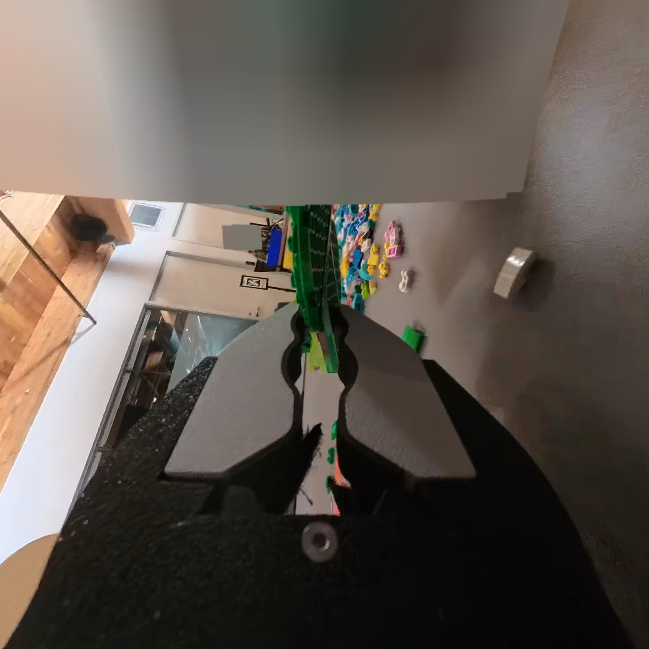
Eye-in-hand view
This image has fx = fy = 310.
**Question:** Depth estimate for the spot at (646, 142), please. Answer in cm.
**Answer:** 8.0 centimeters

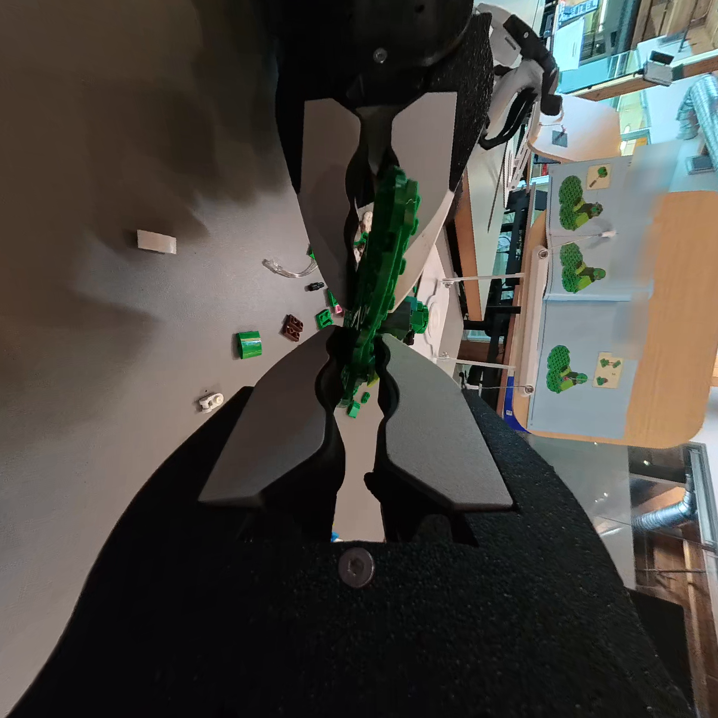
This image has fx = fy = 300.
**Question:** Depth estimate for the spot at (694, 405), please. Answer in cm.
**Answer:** 40.8 centimeters

